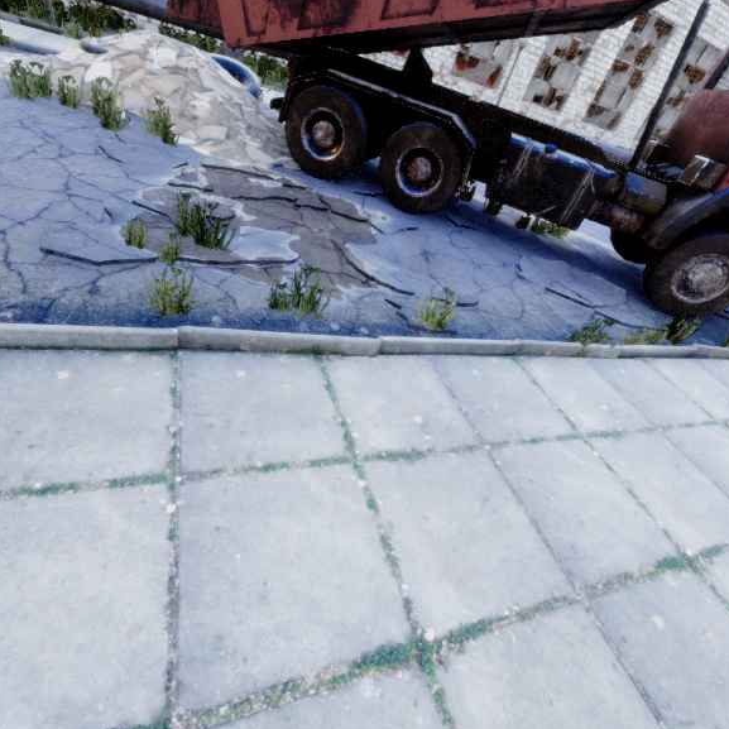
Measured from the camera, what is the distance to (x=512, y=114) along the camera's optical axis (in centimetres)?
639

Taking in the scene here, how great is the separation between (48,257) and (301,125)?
14.3 ft

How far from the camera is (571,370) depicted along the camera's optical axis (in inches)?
161

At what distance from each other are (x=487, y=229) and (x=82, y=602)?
287 inches

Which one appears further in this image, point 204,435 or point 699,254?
point 699,254

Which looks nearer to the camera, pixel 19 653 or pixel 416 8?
pixel 19 653

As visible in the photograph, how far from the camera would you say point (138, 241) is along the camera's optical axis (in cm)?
347

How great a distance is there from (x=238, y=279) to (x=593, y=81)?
26496mm

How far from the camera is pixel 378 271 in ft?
15.1

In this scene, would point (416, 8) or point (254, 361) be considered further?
point (416, 8)

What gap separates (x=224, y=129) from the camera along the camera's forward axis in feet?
21.1

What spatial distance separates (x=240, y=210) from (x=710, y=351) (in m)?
6.28

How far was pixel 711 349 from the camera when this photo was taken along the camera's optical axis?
209 inches

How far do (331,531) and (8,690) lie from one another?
1.27m

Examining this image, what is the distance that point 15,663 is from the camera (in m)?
1.39

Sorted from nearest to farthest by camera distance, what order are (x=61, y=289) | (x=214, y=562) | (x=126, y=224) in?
(x=214, y=562) < (x=61, y=289) < (x=126, y=224)

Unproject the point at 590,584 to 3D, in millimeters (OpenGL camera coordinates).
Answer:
(1260, -1226, -2281)

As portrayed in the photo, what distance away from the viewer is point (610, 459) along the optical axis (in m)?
3.18

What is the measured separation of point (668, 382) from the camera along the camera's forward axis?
14.8ft

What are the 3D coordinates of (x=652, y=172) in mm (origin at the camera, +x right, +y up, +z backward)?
(4608, 3079, -6483)

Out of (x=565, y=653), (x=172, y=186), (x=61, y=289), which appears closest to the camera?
(x=565, y=653)

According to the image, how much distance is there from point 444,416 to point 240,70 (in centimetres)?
918

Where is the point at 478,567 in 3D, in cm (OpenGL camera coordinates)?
(60, -108, -216)
